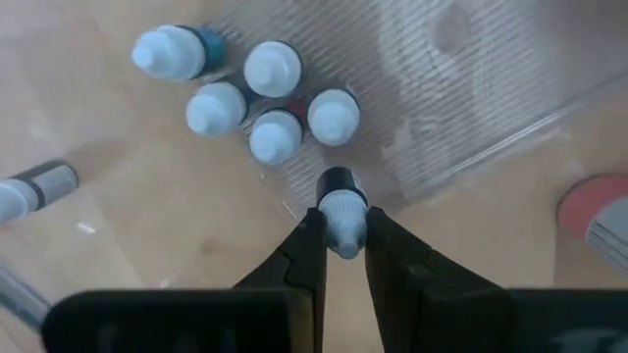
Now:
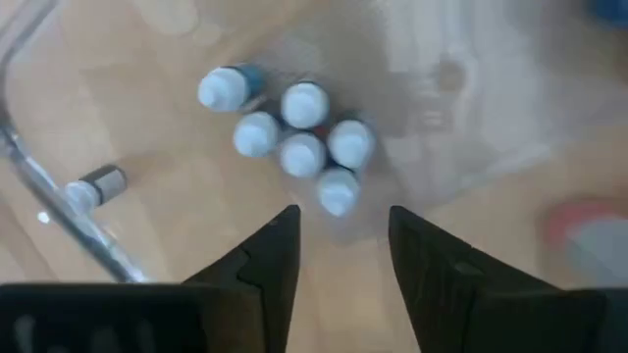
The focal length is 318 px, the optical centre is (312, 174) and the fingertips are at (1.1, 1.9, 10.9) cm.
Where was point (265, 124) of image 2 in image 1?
[226, 95]
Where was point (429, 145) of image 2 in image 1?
[425, 120]
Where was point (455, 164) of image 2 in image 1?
[455, 143]
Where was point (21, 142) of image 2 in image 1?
out of view
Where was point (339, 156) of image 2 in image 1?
[319, 133]
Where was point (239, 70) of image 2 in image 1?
[192, 29]
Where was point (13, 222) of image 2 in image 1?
out of view
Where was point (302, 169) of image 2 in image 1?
[276, 152]
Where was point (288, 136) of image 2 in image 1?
[257, 112]
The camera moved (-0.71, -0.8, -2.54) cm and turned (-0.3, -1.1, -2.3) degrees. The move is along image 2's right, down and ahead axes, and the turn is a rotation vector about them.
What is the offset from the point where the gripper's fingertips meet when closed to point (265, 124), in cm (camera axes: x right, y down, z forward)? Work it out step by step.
Same point in image 1: (226, 95)
Lens distortion: small
Without the rotation = (226, 95) rotated by (0.3, 1.1, 2.3) degrees = (236, 90)
Parallax in y = 90 - 124 = -34 px
Pixels from centre = 90 - 174 = -84 px
Depth = (focal length * move down - pixels from centre * move ahead) / parallax = (318 * (-0.8) - (-84) * (-2.54)) / (-34) = (-254.4 - 213.36) / (-34) = -467.76 / (-34) = 13.8 cm
Right of the camera = (x - centre x) * depth / focal length = (265 - 312) * 13.8 / 318 = -2.0 cm
Down from the camera = (y - centre y) * depth / focal length = (124 - 174) * 13.8 / 318 = -2.2 cm
Offset = (right, down, depth) - fingertips = (-2.0, -2.2, 13.8) - (1.1, 1.9, 10.9) = (-3.1, -4.1, 2.9) cm
Is that point where the fingertips would close? no
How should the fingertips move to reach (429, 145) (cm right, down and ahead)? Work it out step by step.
Same point in image 1: (425, 120)
Lens distortion: small
Without the rotation = (425, 120) rotated by (0.3, 1.1, 2.3) degrees = (434, 123)
Parallax in y = 123 - 145 = -22 px
Pixels from centre = 123 - 174 = -51 px
Depth = (focal length * move down - pixels from centre * move ahead) / parallax = (318 * (-0.8) - (-51) * (-2.54)) / (-22) = (-254.4 - 129.54) / (-22) = -383.94 / (-22) = 17.5 cm
Right of the camera = (x - centre x) * depth / focal length = (429 - 312) * 17.5 / 318 = 6.4 cm
Down from the camera = (y - centre y) * depth / focal length = (145 - 174) * 17.5 / 318 = -1.6 cm
Offset = (right, down, depth) - fingertips = (6.4, -1.6, 17.5) - (1.1, 1.9, 10.9) = (5.3, -3.5, 6.6) cm
Is that point where the fingertips would close? no
